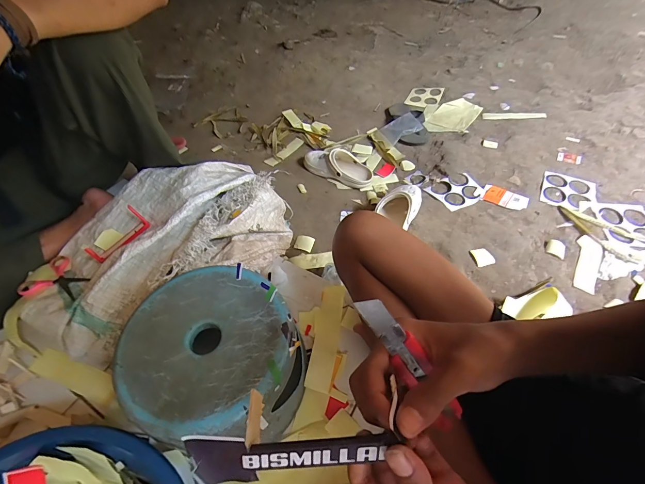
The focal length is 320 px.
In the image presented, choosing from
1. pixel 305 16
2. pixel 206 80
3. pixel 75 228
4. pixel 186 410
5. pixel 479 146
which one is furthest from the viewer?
pixel 305 16

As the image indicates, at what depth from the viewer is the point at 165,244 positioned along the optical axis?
24.00 inches

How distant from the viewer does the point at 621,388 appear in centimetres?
36.5

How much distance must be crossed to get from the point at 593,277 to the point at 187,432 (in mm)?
880

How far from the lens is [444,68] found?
145.5 cm

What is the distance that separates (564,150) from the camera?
1.014 metres

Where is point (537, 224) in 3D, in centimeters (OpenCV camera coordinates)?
(56.2, -4.7, 84.6)

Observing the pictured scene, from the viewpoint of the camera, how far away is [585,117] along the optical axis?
43.66 inches

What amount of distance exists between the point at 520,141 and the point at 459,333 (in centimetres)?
105.2

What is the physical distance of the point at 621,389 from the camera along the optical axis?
14.33 inches

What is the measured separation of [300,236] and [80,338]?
1.670ft

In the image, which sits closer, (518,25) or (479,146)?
(479,146)

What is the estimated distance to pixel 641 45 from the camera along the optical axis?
4.555 feet

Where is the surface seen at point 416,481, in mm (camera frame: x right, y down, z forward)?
(58, 148, 199)

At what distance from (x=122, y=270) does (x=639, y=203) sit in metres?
1.264

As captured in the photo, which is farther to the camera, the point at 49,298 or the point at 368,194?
the point at 368,194

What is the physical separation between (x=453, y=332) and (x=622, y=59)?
1.773 metres

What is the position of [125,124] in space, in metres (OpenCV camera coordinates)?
(-0.361, -0.215, 0.592)

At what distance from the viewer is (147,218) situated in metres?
0.650

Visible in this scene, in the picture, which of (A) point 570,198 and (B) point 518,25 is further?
(B) point 518,25

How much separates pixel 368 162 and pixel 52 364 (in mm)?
986

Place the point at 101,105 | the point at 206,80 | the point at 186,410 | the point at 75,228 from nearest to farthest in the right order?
1. the point at 186,410
2. the point at 101,105
3. the point at 75,228
4. the point at 206,80

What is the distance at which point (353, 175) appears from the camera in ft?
3.366
